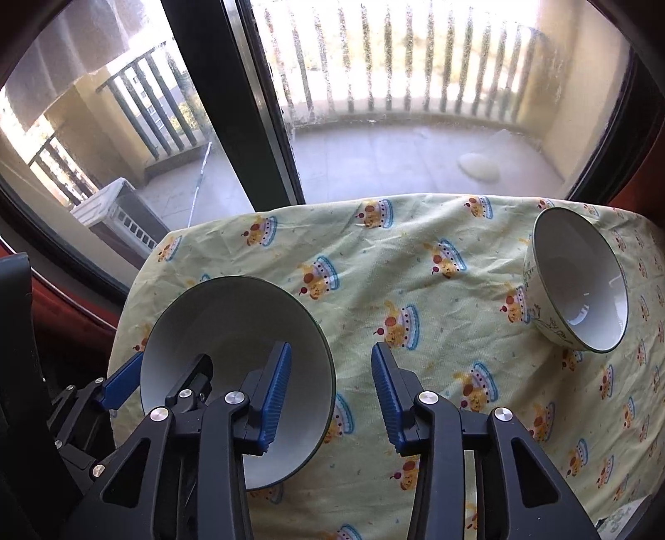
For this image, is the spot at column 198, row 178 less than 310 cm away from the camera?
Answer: Yes.
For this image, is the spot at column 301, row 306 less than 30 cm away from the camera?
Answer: Yes.
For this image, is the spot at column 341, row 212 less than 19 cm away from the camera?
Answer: No.
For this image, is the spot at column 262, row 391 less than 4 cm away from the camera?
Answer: No.
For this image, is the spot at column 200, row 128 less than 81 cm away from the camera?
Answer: No.
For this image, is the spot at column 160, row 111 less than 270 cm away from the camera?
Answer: Yes.
